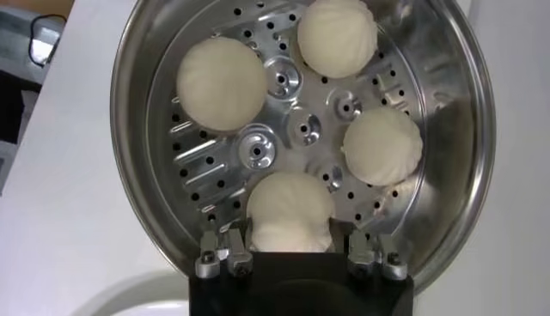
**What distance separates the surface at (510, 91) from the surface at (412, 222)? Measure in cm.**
My estimate is 29.7 centimeters.

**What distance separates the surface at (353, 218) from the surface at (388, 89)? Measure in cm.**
My estimate is 13.8 centimeters.

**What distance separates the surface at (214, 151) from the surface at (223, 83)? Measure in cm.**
My estimate is 6.8 centimeters.

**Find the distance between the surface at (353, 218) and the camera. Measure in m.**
The depth is 0.277 meters.

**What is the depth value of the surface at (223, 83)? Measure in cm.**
The surface at (223, 83) sits about 20.5 centimeters away.

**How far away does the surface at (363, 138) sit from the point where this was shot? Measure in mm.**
It's about 252 millimeters away.

